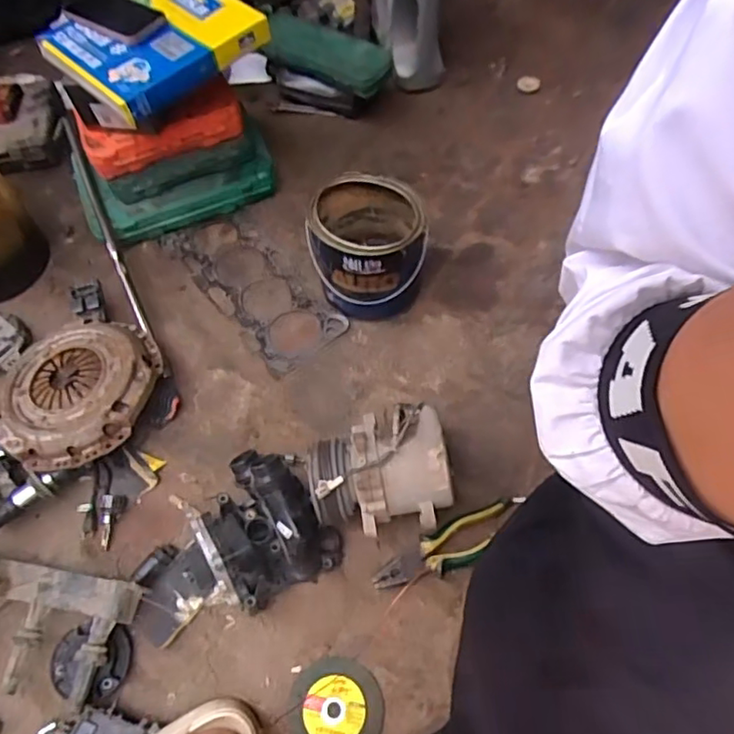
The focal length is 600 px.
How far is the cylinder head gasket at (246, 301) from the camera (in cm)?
93.9
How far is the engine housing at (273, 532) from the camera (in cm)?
70.1
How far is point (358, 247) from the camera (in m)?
0.796
